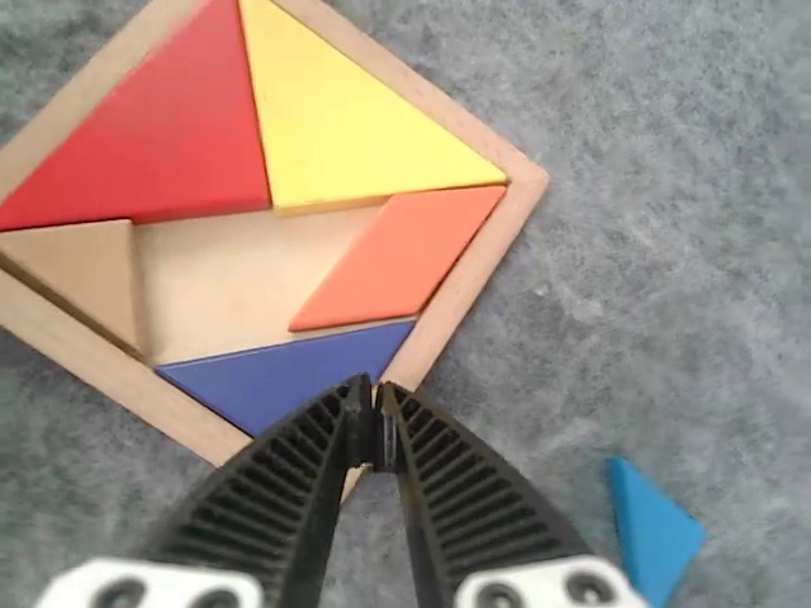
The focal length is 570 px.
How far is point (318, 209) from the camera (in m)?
0.16
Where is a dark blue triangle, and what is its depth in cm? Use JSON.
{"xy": [285, 373], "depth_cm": 15.0}
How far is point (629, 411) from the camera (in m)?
0.18
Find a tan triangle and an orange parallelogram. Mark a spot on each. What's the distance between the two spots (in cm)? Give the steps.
Tan triangle: at (83, 272), depth ~ 14.2 cm
Orange parallelogram: at (398, 253), depth ~ 16.1 cm
Offset across the image ~ 7.8 cm
Depth offset = 16.1 - 14.2 = 1.9 cm
Distance = sqrt(offset across the image**2 + depth offset**2) = sqrt(7.8**2 + 1.9**2) = 8.0 cm
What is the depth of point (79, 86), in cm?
15.0
